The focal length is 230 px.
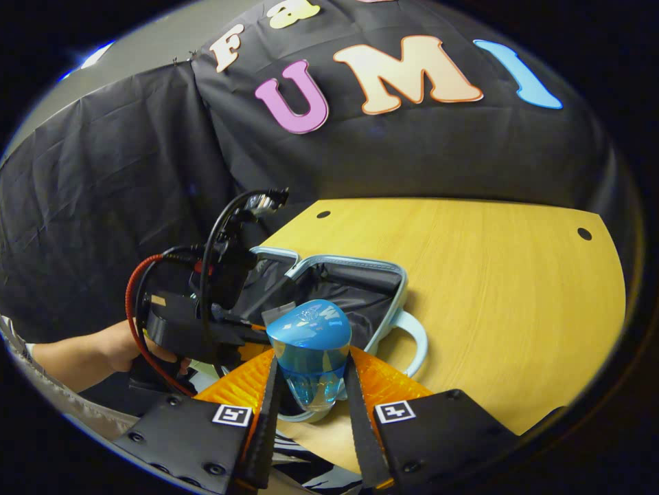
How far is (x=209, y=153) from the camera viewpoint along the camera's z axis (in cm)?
82.2

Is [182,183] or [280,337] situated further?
[182,183]

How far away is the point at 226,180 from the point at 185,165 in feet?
0.783

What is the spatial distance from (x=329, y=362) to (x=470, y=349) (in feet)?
0.925

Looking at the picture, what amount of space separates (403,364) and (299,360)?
0.256 metres

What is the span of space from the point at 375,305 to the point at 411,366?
0.523 ft

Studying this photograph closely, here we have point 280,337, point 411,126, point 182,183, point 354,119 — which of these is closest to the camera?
point 280,337

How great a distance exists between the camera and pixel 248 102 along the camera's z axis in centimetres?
67.6

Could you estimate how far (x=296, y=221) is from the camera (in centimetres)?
87.5

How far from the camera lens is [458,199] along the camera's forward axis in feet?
2.011

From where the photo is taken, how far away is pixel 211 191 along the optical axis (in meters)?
0.896

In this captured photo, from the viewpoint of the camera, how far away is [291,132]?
0.714 metres

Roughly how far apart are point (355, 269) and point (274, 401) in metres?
0.342

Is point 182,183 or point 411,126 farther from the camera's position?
point 182,183

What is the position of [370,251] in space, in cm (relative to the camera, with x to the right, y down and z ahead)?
(10.3, 1.0, 54.9)

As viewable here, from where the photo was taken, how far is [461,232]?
19.05 inches

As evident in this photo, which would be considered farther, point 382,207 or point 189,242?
point 189,242

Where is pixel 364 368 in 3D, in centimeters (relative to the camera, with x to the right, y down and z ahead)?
(2.1, 7.7, 10.6)

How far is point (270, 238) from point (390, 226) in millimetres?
454

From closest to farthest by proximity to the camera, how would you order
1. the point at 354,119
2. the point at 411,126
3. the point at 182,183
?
the point at 411,126, the point at 354,119, the point at 182,183

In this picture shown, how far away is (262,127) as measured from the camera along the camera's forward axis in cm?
75.0

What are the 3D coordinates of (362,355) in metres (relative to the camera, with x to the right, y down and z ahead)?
(0.021, 0.075, 0.120)

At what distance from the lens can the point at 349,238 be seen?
629 millimetres
